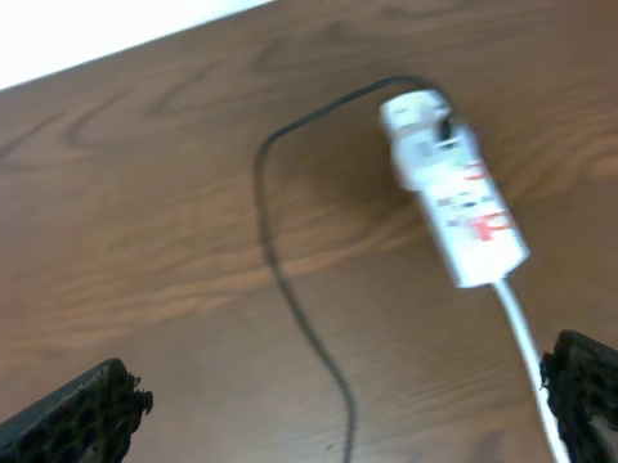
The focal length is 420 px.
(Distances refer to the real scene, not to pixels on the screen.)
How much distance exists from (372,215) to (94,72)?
0.39 meters

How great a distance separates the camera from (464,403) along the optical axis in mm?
357

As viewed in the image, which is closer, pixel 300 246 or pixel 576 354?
pixel 576 354

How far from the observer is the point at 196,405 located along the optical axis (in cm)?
38.6

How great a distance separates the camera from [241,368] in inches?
15.40

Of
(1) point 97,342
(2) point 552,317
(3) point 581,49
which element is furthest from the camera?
(3) point 581,49

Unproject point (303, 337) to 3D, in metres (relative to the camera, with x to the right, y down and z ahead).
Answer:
(-0.005, 0.099, 0.393)

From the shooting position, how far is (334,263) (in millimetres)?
411

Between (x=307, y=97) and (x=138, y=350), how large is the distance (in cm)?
32.1

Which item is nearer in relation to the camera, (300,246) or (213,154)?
(300,246)

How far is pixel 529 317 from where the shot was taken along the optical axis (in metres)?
0.37

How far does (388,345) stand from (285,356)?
96 millimetres

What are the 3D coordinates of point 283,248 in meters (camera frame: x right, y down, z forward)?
(-0.024, 0.017, 0.423)

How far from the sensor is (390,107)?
0.43 metres

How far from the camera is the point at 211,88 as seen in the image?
19.53 inches

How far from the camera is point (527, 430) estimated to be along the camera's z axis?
13.51 inches

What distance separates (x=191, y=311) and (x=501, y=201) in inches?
12.86
